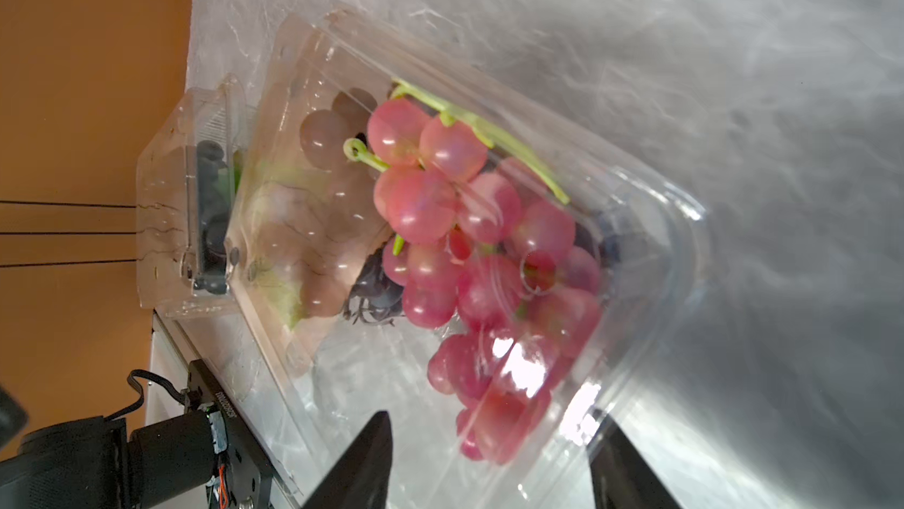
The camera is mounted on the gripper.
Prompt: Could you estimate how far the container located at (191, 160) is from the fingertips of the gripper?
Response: 22.8 cm

